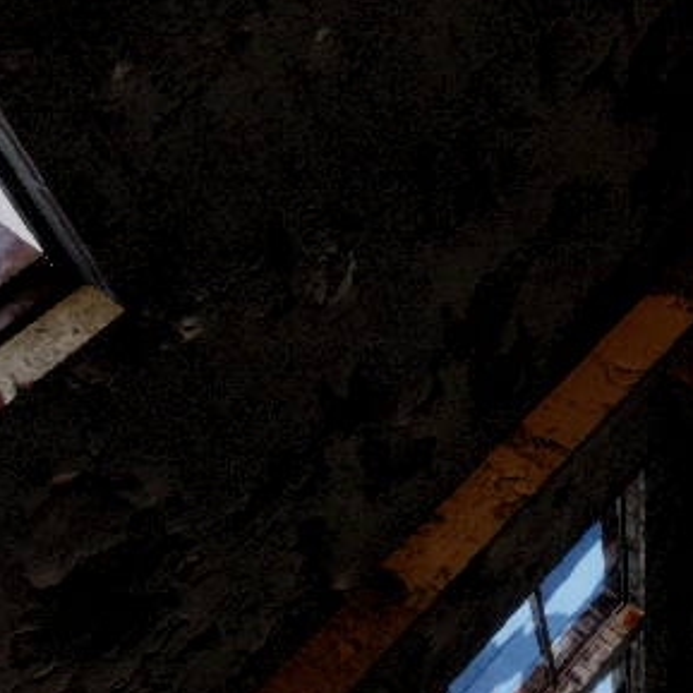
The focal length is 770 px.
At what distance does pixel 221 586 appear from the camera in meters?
2.30

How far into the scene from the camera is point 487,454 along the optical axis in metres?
3.11

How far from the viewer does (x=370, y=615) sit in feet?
9.08

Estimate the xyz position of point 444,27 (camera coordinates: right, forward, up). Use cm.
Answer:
(24, 204, 82)

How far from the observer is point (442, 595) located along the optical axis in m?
2.79

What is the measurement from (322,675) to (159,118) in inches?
77.5

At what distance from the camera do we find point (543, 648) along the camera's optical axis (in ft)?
16.1

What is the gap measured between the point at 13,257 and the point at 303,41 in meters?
0.88

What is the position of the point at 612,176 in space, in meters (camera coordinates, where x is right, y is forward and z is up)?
(0.95, 2.92, 0.61)

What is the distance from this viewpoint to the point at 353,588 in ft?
9.27

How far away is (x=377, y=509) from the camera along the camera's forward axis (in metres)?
2.73

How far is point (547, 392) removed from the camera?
3.25 meters

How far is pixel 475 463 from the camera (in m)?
3.08

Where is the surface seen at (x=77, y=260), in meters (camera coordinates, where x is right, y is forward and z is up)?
(-0.62, 1.72, 0.20)

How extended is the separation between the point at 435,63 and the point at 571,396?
5.39 feet

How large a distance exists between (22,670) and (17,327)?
2.93 ft
